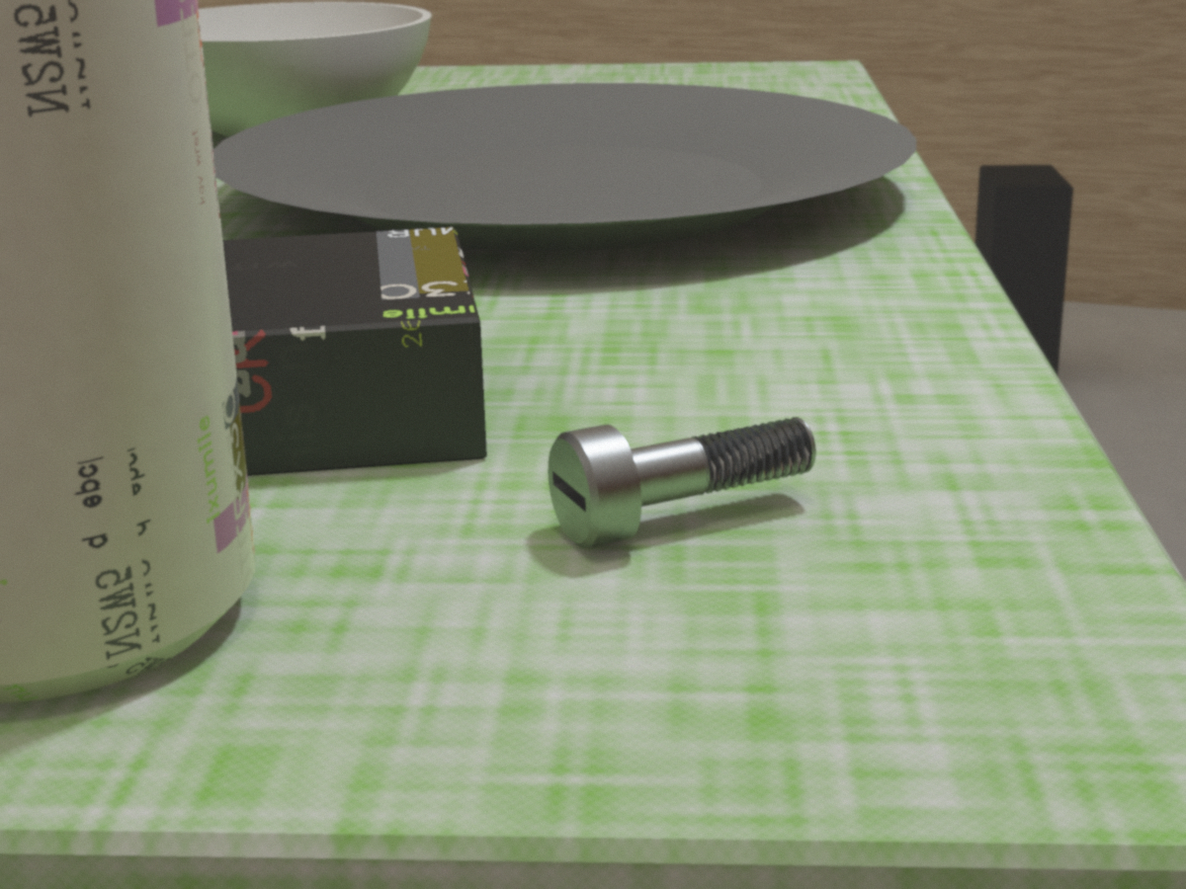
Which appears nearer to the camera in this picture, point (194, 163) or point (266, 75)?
point (194, 163)

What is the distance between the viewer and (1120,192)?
10.108ft

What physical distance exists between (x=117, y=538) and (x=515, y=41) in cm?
328.2

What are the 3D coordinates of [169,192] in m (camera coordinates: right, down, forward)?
(-0.054, -0.032, 0.214)

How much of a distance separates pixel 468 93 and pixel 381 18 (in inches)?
3.13

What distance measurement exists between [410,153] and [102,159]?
339 millimetres

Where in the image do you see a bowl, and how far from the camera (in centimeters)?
(304,64), 55.7 centimeters

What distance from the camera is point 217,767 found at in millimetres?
211

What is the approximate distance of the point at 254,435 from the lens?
298mm

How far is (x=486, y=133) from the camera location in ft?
1.83

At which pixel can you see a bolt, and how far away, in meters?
(635, 478), 0.261 meters

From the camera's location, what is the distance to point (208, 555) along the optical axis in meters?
0.23

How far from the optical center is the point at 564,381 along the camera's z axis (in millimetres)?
346

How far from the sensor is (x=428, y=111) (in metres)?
0.57

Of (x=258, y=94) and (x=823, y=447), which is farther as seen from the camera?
(x=258, y=94)

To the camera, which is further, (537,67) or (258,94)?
(537,67)

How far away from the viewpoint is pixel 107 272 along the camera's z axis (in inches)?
8.20

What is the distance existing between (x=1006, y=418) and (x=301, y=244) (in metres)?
0.15

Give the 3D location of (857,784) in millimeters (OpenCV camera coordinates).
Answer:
(32, 42, 204)
